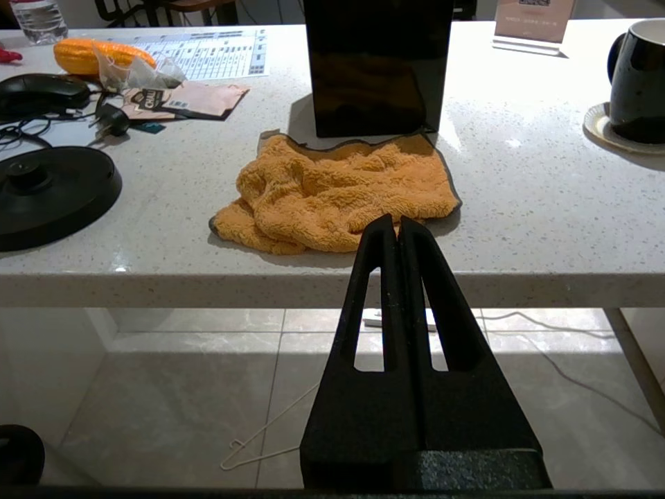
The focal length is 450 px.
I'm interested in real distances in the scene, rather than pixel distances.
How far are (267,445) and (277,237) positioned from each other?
3.505 ft

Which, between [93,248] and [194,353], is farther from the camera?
[194,353]

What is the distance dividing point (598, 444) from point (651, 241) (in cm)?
105.7

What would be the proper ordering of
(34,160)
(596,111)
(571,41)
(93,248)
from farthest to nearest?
(571,41), (596,111), (34,160), (93,248)

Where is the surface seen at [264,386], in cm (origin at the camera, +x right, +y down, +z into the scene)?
(-20.2, 41.2, 138.0)

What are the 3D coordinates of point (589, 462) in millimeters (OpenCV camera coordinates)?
(664, 550, 1114)

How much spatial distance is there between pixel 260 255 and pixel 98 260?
128 millimetres

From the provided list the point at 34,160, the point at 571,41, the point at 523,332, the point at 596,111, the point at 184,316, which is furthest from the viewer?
the point at 184,316

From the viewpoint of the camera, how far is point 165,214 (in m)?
0.40

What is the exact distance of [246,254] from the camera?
13.82 inches

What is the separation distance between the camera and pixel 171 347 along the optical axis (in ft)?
4.99

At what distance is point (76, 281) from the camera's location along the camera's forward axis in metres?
0.36

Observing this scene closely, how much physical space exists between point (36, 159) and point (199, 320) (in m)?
1.24

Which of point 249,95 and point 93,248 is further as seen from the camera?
point 249,95

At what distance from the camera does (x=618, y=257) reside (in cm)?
32.8

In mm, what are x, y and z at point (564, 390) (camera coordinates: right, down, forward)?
(670, 404, 1252)

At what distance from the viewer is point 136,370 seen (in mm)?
1472

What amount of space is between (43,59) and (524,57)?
0.72 metres

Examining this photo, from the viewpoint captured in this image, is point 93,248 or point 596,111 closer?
point 93,248

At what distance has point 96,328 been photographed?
150.3 cm

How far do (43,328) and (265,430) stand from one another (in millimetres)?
673

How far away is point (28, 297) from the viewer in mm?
372

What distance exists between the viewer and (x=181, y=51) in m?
0.72
